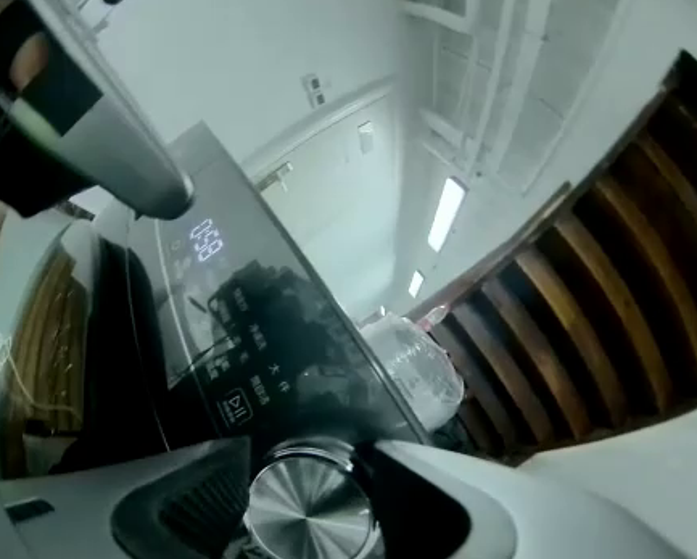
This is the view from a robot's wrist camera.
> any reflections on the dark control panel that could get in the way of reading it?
Yes, the panel is glossy and shows dark reflections across it.
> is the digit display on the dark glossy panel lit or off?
lit up
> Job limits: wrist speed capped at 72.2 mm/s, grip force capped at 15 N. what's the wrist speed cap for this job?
The wrist speed is capped at 72.2 mm/s.
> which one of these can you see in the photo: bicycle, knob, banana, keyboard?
Knob
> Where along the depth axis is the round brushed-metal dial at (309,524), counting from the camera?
approximately 7.6 centimeters
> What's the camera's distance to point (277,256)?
approximately 14.4 centimeters
